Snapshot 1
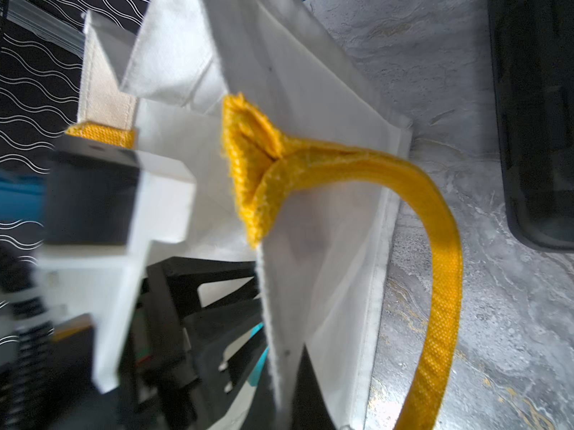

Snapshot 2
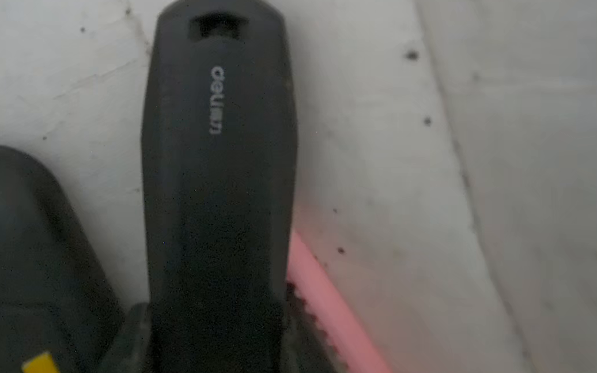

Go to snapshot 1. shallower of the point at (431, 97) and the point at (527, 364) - The point at (527, 364)
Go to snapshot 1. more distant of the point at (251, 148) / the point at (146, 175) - The point at (146, 175)
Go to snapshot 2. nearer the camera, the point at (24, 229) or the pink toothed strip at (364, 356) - The point at (24, 229)
